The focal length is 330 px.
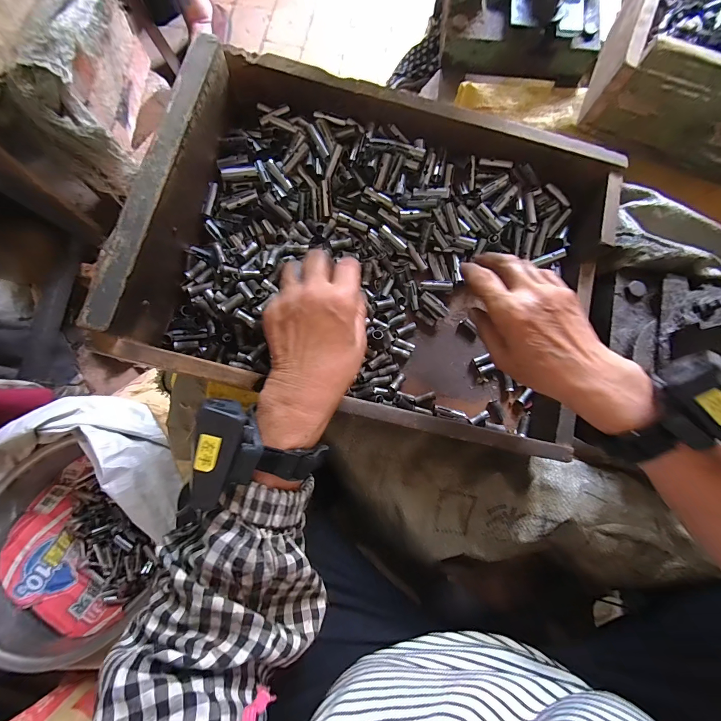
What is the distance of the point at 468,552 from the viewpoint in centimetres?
36.7

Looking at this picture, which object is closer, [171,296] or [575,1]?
[171,296]

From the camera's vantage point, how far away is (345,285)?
25.8 cm

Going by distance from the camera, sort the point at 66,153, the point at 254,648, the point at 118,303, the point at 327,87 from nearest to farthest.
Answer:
the point at 254,648
the point at 118,303
the point at 327,87
the point at 66,153

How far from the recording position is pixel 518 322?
26.0cm

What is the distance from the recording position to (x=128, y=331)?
11.69 inches

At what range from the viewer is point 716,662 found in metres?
0.384

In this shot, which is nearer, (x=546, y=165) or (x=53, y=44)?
(x=546, y=165)

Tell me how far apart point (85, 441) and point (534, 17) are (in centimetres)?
87.2

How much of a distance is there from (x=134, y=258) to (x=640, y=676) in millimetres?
733

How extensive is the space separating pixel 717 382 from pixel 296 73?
17.48 inches

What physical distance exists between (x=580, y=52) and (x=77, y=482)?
1.052 meters

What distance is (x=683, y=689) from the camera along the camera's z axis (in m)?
0.386

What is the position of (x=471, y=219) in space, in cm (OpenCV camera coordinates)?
(12.9, -16.5, 38.7)

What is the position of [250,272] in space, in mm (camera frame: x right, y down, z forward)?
(-113, -91, 342)

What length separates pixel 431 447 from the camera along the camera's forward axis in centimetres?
39.1

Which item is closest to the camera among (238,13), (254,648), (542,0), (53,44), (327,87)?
(254,648)

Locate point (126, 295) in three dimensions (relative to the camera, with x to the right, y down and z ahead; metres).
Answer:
(-0.197, -0.054, 0.279)

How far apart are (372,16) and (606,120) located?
906 mm

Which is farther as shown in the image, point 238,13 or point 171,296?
point 238,13

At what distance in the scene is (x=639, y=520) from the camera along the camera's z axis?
37.2 cm

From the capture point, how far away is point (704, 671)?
38.6cm

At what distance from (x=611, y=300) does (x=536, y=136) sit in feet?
0.672
